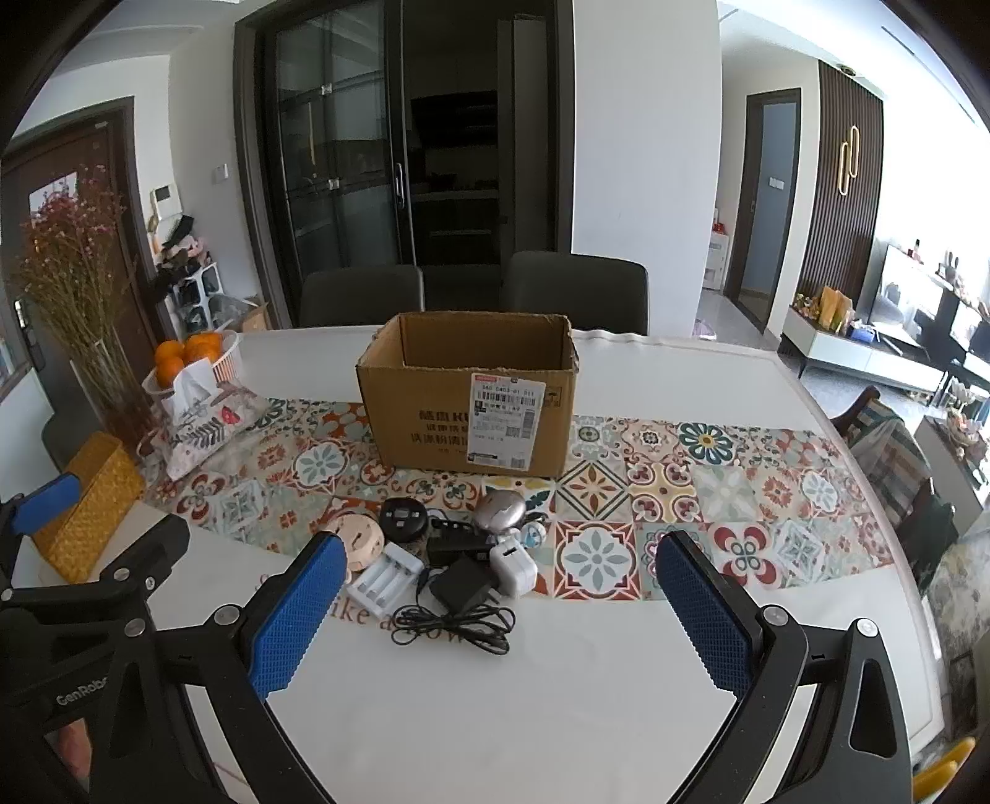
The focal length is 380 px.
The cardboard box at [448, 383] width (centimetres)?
About 23.1 centimetres.
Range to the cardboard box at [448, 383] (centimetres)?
Close to 38.6 centimetres.
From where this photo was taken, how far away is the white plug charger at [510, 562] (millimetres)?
332 millimetres from the camera.
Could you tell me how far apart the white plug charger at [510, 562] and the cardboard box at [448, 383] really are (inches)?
They're about 7.3 inches apart.
